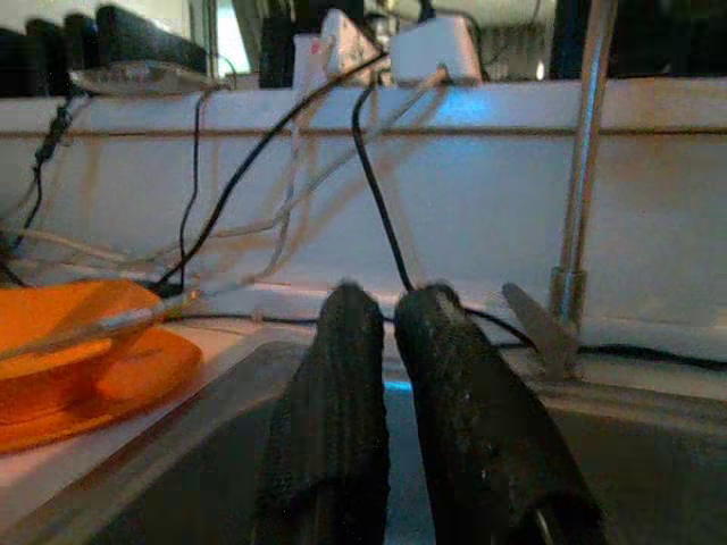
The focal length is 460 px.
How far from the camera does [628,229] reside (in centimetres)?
38.6

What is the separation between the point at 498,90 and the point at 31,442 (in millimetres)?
416

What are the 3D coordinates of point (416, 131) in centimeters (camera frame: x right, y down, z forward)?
(4.9, -12.2, 40.9)

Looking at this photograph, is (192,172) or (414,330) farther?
(192,172)

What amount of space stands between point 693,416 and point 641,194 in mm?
177

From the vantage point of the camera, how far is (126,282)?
40.4cm

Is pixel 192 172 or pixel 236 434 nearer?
pixel 236 434

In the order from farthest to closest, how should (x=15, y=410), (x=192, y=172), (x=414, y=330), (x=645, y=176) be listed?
(x=192, y=172), (x=645, y=176), (x=15, y=410), (x=414, y=330)

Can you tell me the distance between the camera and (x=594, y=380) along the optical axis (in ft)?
1.21

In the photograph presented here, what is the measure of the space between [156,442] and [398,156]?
30.4cm

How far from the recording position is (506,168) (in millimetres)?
399

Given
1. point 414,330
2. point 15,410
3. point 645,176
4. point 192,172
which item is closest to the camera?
point 414,330

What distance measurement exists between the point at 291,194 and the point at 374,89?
124 millimetres

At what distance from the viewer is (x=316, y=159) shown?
444mm

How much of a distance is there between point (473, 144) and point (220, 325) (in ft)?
1.02

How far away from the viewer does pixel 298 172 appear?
0.45 meters

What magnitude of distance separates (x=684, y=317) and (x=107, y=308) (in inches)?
19.94

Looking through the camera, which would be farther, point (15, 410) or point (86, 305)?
point (86, 305)

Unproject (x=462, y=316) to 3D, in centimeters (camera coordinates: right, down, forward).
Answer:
(1.9, 0.9, 8.3)

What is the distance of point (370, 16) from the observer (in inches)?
18.15

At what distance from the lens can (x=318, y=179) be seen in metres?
0.39

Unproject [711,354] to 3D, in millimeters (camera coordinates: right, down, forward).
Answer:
(301, 76, 385)

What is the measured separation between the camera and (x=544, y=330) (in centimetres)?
33.9
